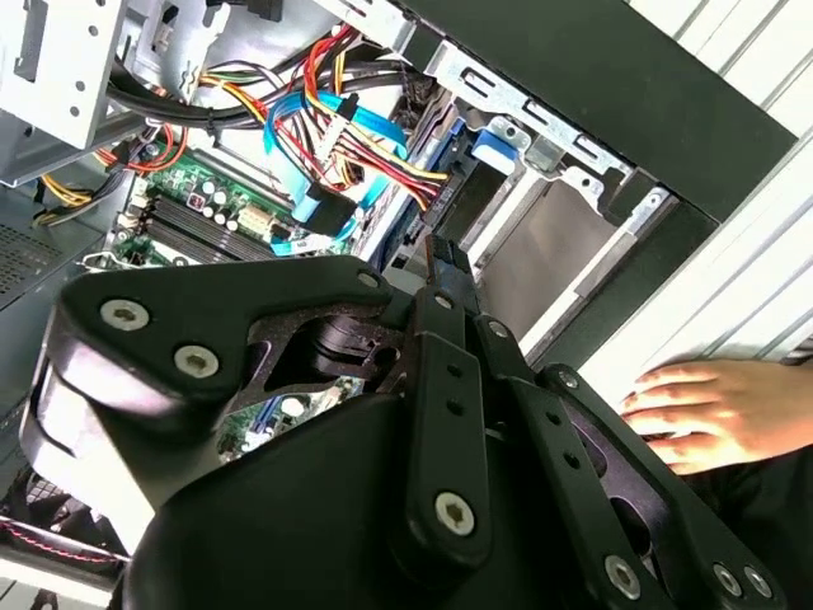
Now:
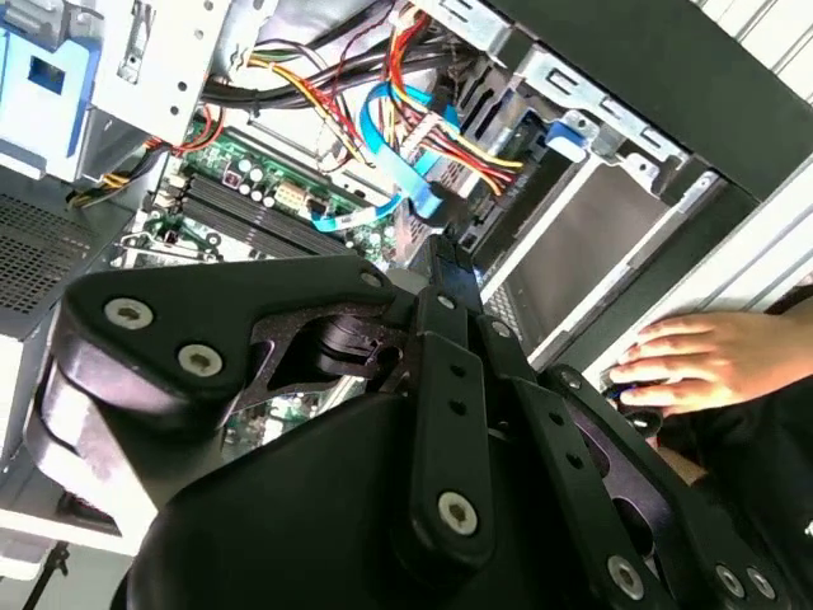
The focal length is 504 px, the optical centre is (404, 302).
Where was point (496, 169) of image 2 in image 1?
[421, 182]
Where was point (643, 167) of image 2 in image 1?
[586, 182]
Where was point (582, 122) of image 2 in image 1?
[511, 130]
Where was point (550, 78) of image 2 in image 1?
[464, 78]
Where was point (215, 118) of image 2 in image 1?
[177, 139]
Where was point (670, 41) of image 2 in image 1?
[592, 36]
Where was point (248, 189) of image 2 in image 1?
[211, 212]
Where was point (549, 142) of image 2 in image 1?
[475, 152]
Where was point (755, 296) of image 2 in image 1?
[768, 343]
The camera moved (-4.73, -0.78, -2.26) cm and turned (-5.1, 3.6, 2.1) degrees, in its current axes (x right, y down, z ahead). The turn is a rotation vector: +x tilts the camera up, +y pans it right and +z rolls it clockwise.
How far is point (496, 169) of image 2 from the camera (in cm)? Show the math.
In image 1: (421, 182)
Lens distortion: small
Without the rotation = (421, 182) rotated by (5.1, -3.6, -2.1) degrees = (384, 133)
Parallax in x = 384 − 496 = -112 px
Pixels from centre = 384 − 404 = -20 px
Depth = (focal length × move right − pixels from centre × move ahead) / parallax = (504 × (-4.73) − (-20) × (-2.26)) / (-112) = (-2383.92 − 45.2) / (-112) = -2429.12 / (-112) = 21.7 cm
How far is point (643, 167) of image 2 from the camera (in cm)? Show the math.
In image 1: (586, 182)
Lens distortion: small
Without the rotation = (586, 182) rotated by (5.1, -3.6, -2.1) degrees = (550, 130)
Parallax in x = 550 − 643 = -93 px
Pixels from centre = 550 − 404 = 146 px
Depth = (focal length × move right − pixels from centre × move ahead) / parallax = (504 × (-4.73) − 146 × (-2.26)) / (-93) = (-2383.92 − (-329.96)) / (-93) = -2053.96 / (-93) = 22.1 cm
